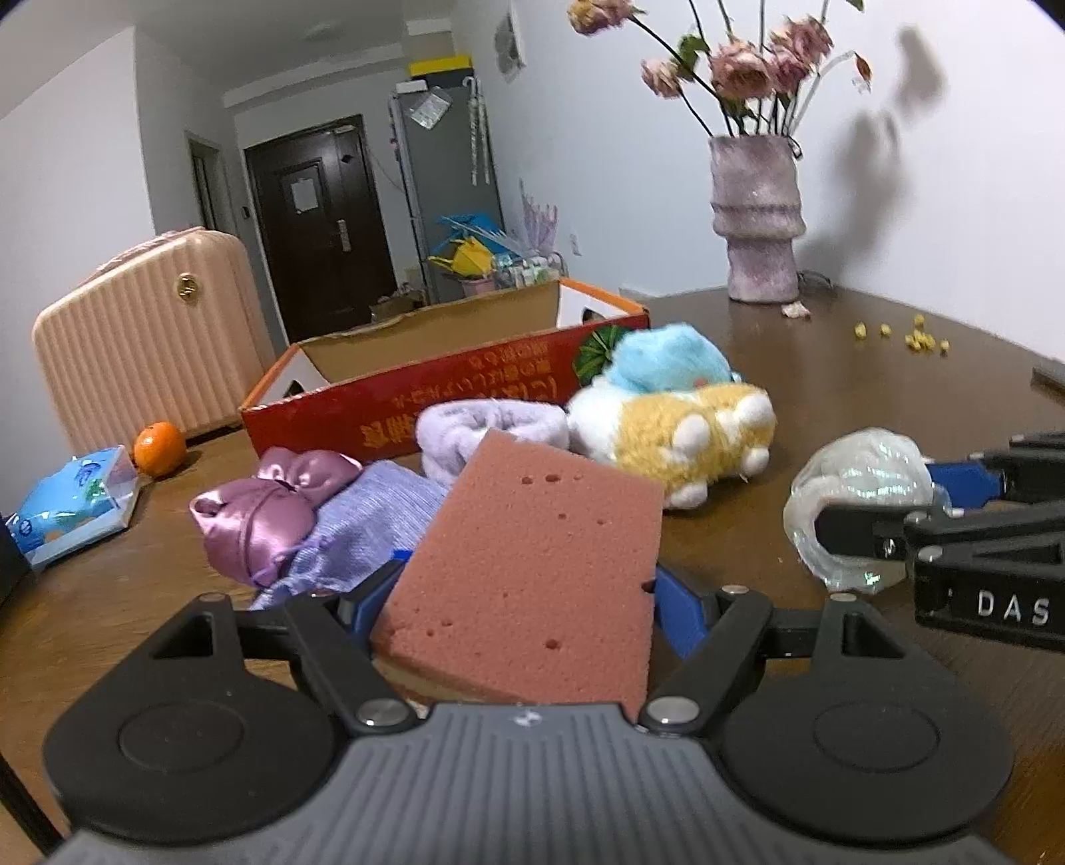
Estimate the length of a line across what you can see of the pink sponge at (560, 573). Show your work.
True size ≈ 6.6 cm
Endpoints: (410, 561), (645, 581)
Size in the image = √((645 − 410)² + (581 − 561)²) = 236 px
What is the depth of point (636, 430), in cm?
25.5
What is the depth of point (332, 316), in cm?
454.7
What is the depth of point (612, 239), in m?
1.60
